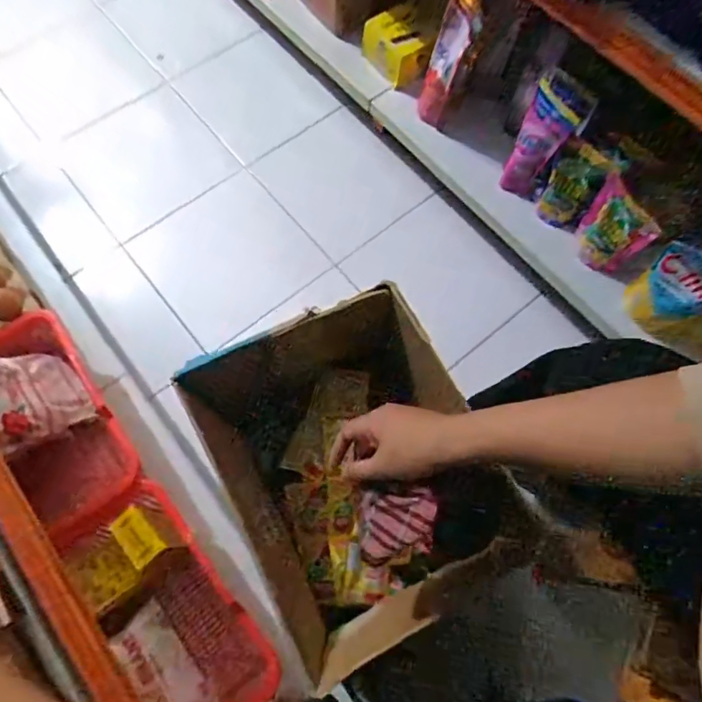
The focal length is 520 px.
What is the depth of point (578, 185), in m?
0.86
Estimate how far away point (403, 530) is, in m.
0.45
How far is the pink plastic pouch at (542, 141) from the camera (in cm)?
86.7
